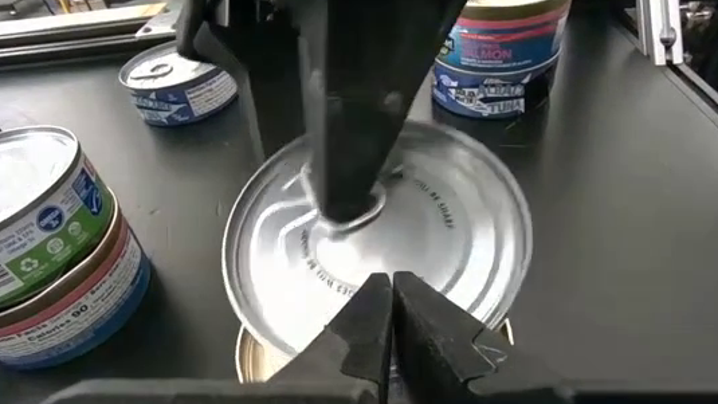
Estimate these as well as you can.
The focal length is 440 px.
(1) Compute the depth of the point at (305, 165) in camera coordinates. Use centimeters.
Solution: 13.8 cm
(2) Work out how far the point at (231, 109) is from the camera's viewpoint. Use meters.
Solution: 0.337 m
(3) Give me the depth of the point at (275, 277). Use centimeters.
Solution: 12.0 cm
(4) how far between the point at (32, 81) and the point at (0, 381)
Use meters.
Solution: 0.345 m
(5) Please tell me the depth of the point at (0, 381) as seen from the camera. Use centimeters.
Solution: 18.6 cm
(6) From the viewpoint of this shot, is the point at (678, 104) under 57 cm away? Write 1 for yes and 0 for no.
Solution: 1
